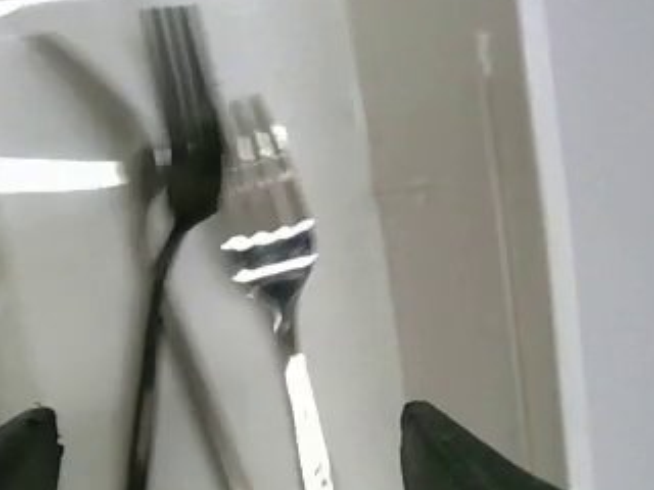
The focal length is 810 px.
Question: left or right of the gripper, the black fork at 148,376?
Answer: left

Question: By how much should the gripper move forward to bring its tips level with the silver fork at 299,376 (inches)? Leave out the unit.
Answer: 3.1

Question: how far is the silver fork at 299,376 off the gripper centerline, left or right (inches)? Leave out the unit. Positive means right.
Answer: +0.8

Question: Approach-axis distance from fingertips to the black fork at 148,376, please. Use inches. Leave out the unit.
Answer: 2.8

